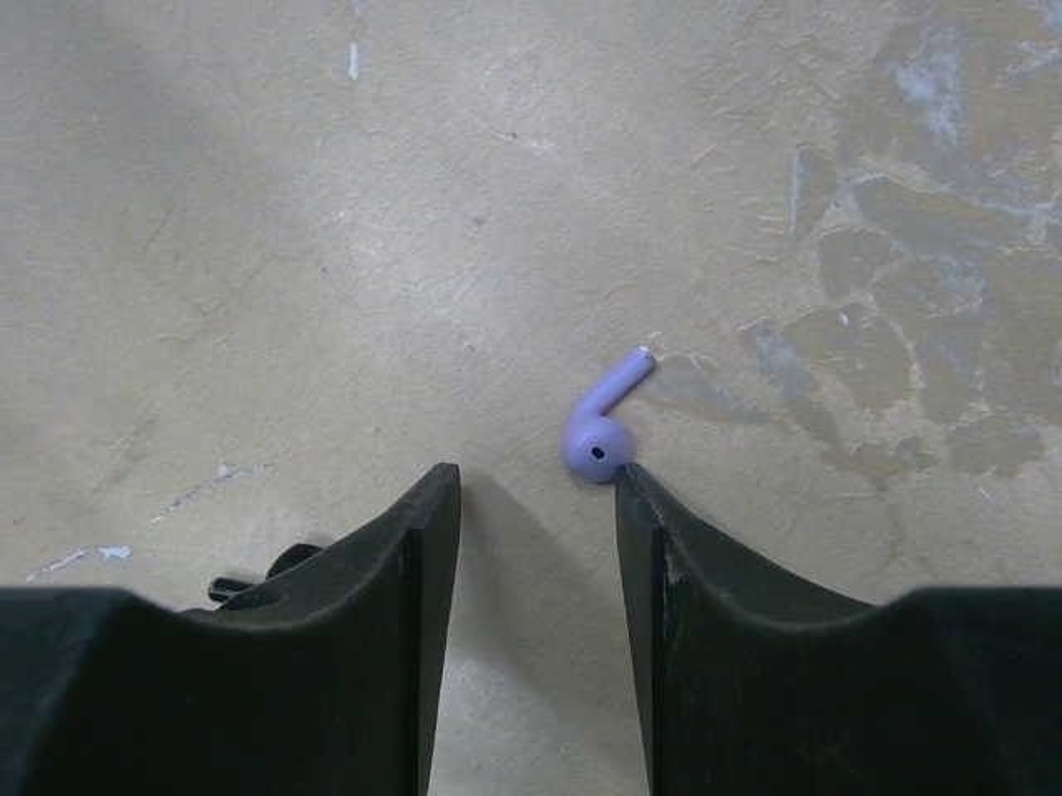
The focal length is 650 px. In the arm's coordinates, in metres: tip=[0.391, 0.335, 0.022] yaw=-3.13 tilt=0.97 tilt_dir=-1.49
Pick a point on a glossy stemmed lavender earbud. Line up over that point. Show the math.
Glossy stemmed lavender earbud: at (594, 446)
Going straight down, the gripper lands at: (540, 475)
Gap right in the picture ≈ 0.013 m
Gap up in the picture ≈ 0.007 m
Picture right, in the arm's axes = (cos(yaw), sin(yaw)) = (cos(-3.13), sin(-3.13)) = (-1.000, -0.012)
Picture up, in the arm's axes = (-sin(yaw), cos(yaw)) = (0.012, -1.000)
Move = gap right × picture right + gap up × picture up = 0.013 × (-1.000, -0.012) + 0.007 × (0.012, -1.000) = (-0.013, -0.007) m
Target = tip + move = (0.391, 0.335) + (-0.013, -0.007) = (0.378, 0.328) m
Distance to move = √((-0.013)² + (-0.007)²) = 0.015 m
Lined up before moving (within 0.02 m)? 0.015 < 0.02, so yes
